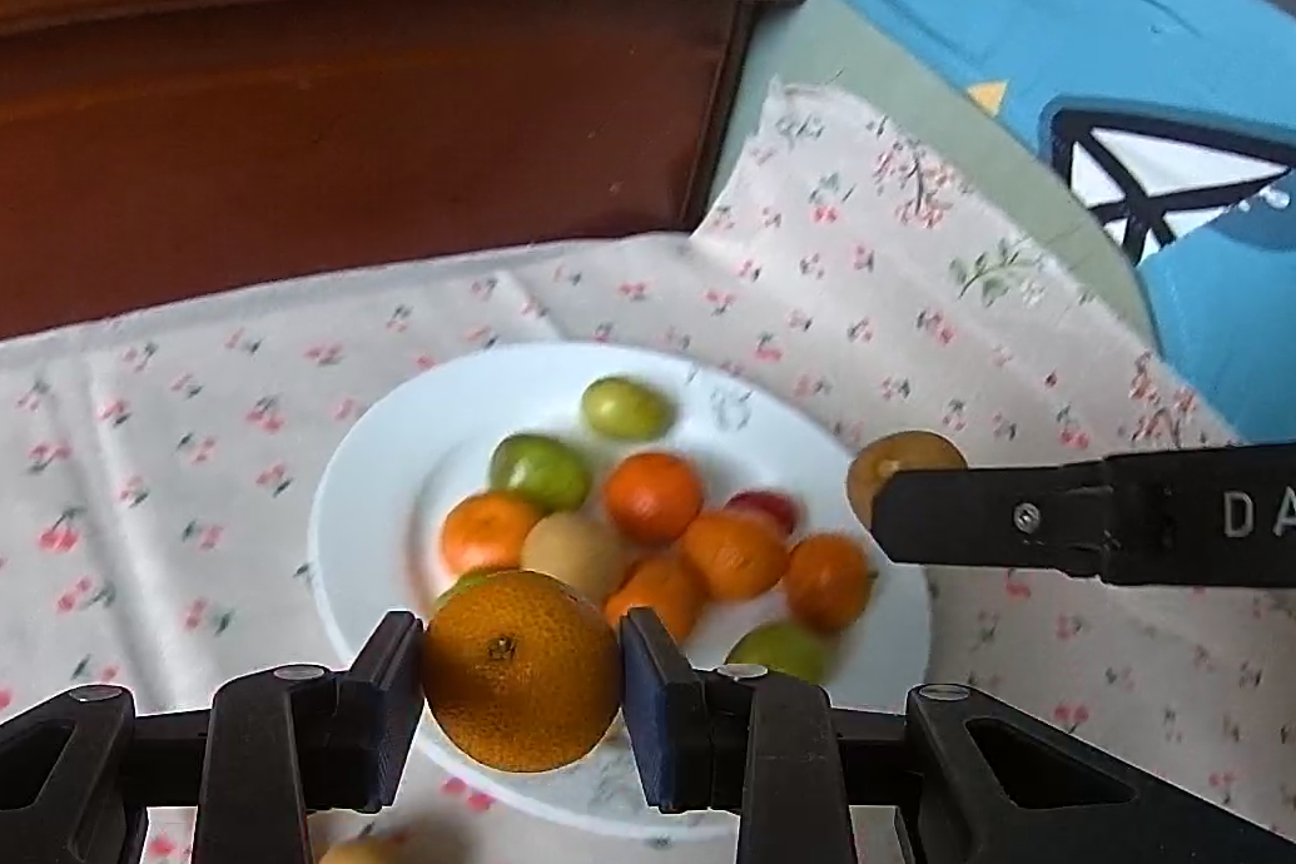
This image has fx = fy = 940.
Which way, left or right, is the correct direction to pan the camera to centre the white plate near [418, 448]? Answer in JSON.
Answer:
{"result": "left"}
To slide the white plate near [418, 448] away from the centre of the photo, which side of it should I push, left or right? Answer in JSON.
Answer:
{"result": "right"}
